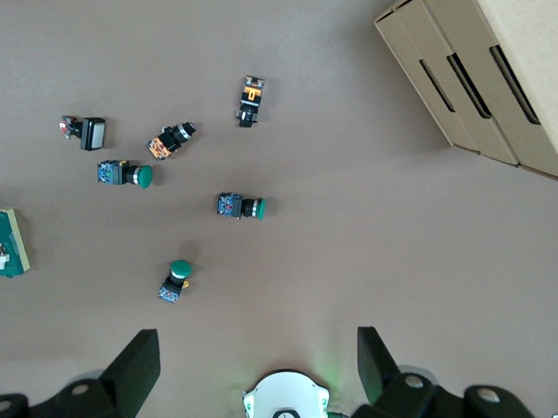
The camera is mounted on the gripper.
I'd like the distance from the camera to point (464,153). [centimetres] about 57.4 centimetres
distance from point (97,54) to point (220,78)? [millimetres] about 189 millimetres
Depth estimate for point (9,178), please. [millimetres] about 572 millimetres
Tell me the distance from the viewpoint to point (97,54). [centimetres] about 51.0 centimetres
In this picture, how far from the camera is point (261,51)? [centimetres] about 51.3 centimetres
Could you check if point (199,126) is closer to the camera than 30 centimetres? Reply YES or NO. NO
